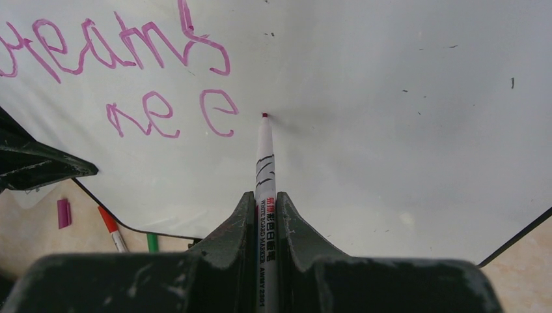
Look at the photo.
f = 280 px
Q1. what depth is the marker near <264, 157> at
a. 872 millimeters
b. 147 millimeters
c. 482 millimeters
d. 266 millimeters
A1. b

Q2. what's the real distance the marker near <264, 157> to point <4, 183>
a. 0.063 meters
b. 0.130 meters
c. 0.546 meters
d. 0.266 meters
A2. d

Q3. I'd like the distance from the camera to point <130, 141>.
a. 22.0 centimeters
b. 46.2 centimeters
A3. a

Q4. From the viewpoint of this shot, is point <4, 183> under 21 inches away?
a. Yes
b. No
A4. a

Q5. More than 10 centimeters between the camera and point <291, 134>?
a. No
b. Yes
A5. b

